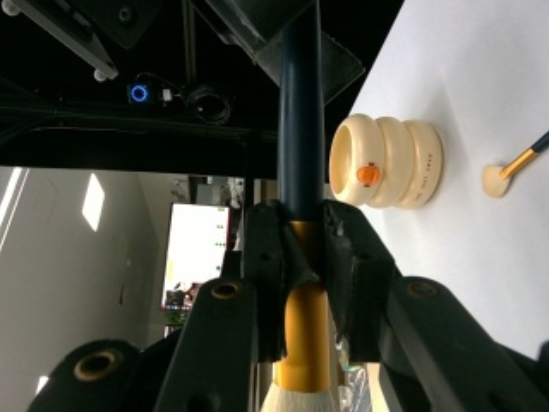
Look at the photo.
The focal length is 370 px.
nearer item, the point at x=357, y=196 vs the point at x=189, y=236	The point at x=357, y=196.
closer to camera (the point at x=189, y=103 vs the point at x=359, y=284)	The point at x=359, y=284.
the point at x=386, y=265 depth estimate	7.2 centimetres.
